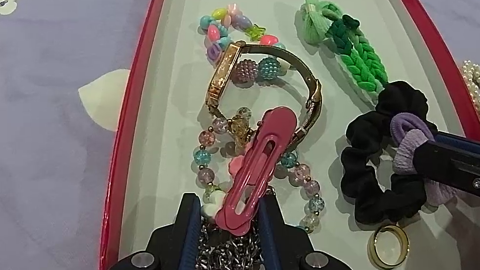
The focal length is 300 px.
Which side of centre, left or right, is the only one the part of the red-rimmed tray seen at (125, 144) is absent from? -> Right.
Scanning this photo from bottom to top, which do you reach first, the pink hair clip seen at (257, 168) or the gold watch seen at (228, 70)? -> The pink hair clip.
